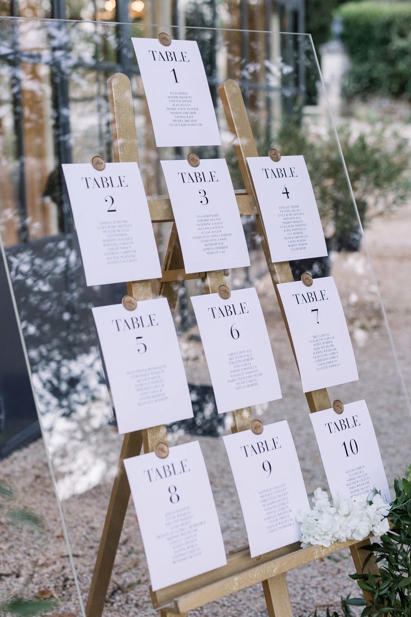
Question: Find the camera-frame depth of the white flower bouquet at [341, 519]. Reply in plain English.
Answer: That's 1.64 m.

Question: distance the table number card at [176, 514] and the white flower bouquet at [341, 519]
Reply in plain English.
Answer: Estimated: 0.30 m.

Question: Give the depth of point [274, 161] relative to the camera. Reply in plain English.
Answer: Depth: 1.79 m.

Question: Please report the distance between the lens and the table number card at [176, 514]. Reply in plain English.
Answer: Estimated at 1.52 m.

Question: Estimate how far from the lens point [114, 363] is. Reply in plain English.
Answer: Maybe 1.52 m.

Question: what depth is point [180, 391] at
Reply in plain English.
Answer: It's 1.57 m away.

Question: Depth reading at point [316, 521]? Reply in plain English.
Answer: Roughly 1.62 m from the viewpoint.

